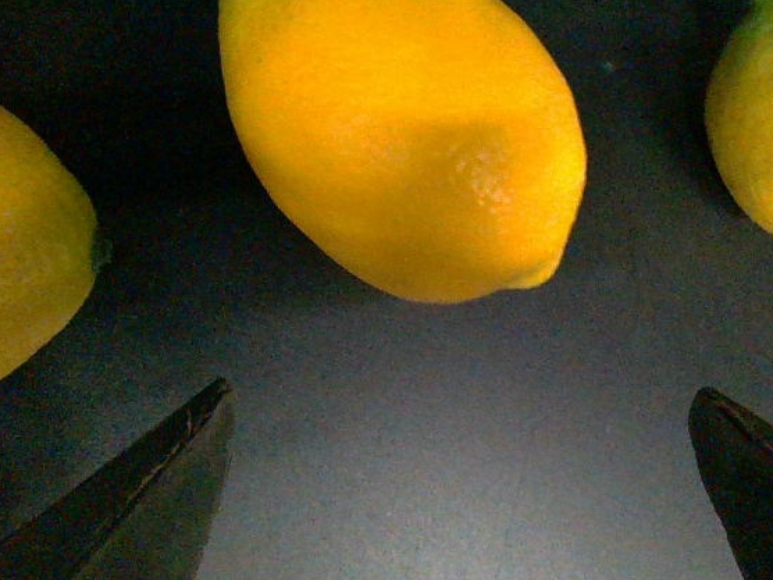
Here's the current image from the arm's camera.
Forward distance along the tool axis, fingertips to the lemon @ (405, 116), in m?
The remaining forward travel before the fingers are even with the lemon @ (405, 116) is 0.018 m.
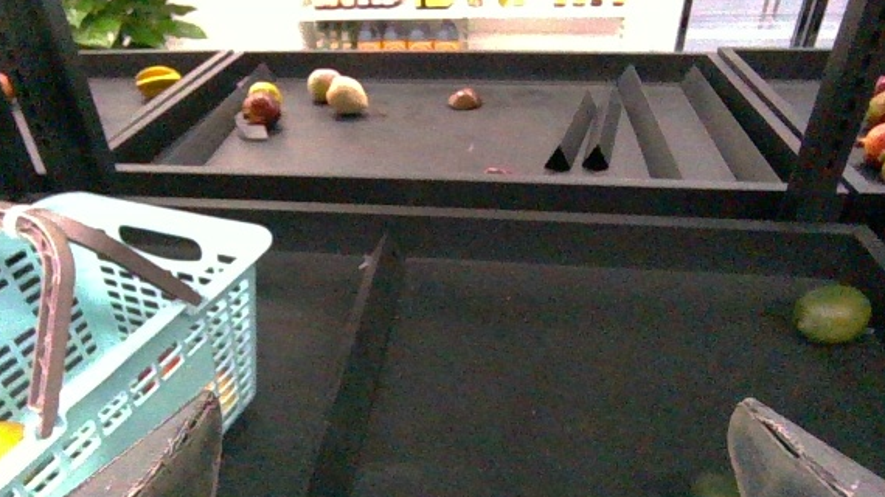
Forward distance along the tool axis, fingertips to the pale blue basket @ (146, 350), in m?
The remaining forward travel before the fingers are even with the pale blue basket @ (146, 350) is 0.267 m.
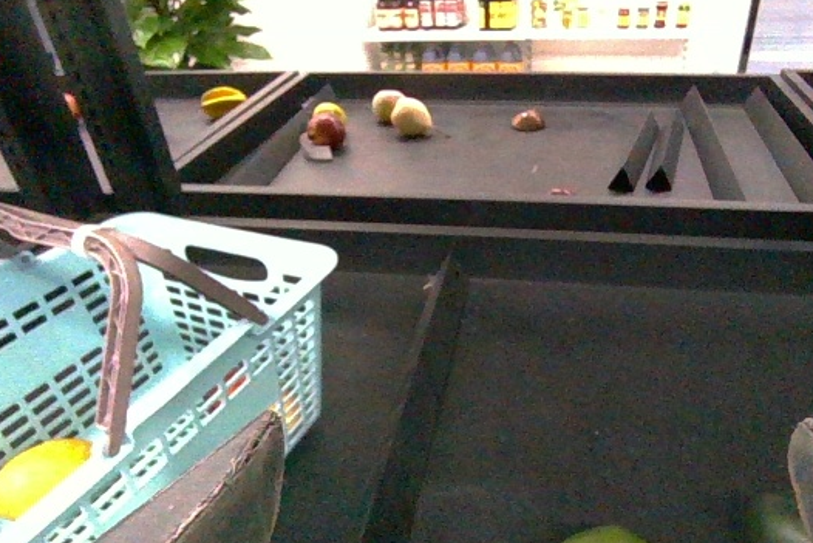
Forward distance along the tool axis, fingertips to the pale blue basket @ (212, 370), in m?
The remaining forward travel before the fingers are even with the pale blue basket @ (212, 370) is 0.263 m.
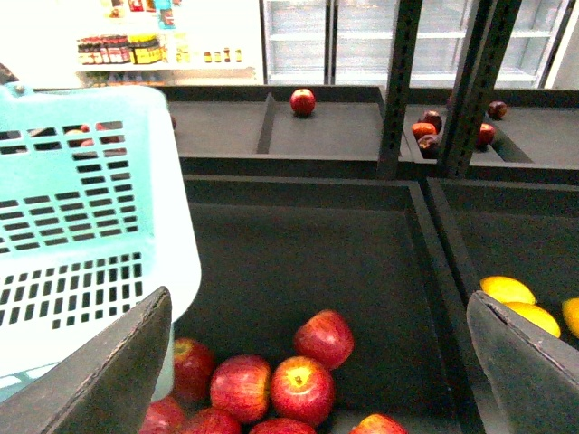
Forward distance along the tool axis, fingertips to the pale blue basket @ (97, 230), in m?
The remaining forward travel before the fingers are even with the pale blue basket @ (97, 230) is 0.292 m.
